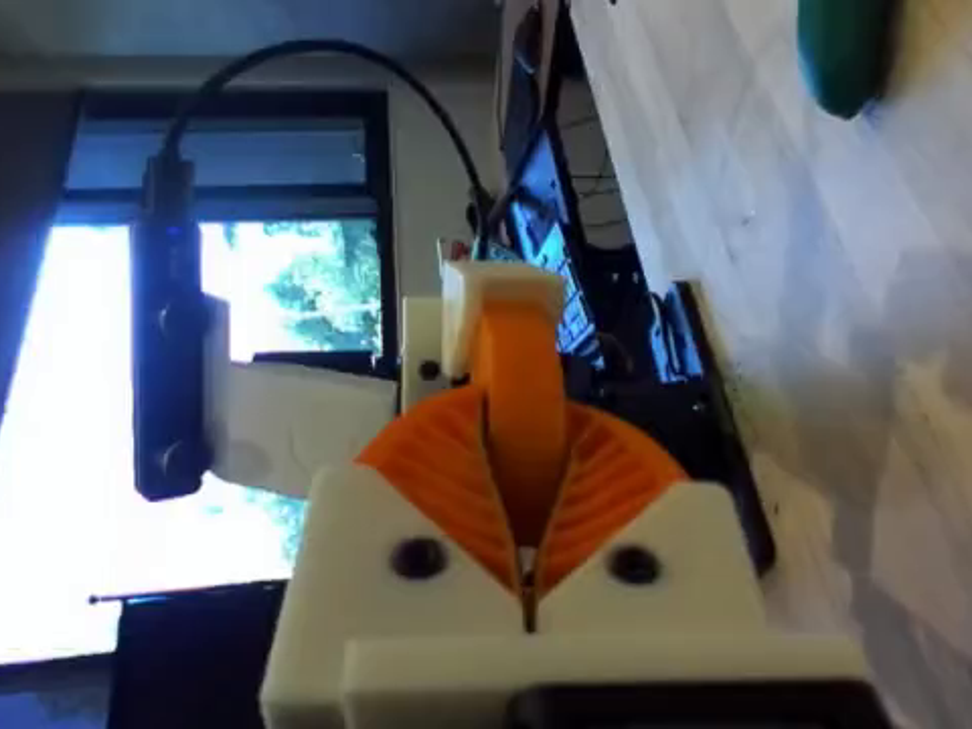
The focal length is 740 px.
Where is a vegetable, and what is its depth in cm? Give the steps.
Position in the image: (849, 51)
Opposite edges: (802, 59), (892, 59)
Size in the image = 892 - 802 = 90 px
Actual size ≈ 3.3 cm
Depth = focal length × actual size / size in the image = 740 × 3.3 / 90 = 27.1 cm
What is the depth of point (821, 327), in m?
0.345
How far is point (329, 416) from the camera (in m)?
0.324
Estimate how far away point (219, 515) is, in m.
2.491
